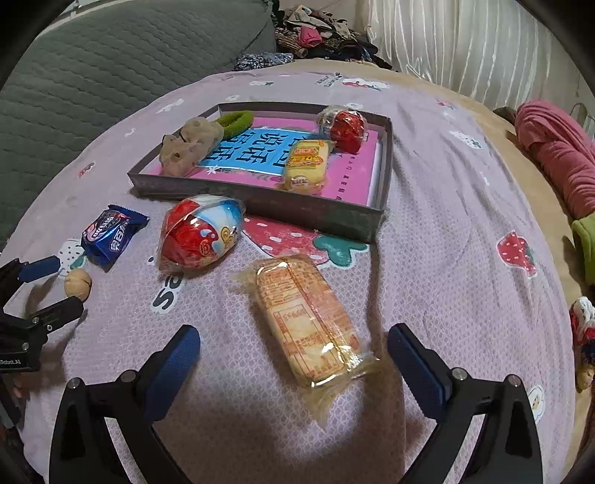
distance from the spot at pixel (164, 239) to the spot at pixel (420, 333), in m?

roughly 0.178 m

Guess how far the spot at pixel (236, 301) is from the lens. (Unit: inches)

roughly 5.7 in

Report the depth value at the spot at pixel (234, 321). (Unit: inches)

roughly 5.3 in

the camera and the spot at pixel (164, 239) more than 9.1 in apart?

no

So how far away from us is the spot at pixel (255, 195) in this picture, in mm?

roughly 185 mm

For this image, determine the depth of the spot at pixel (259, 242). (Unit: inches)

roughly 7.2 in

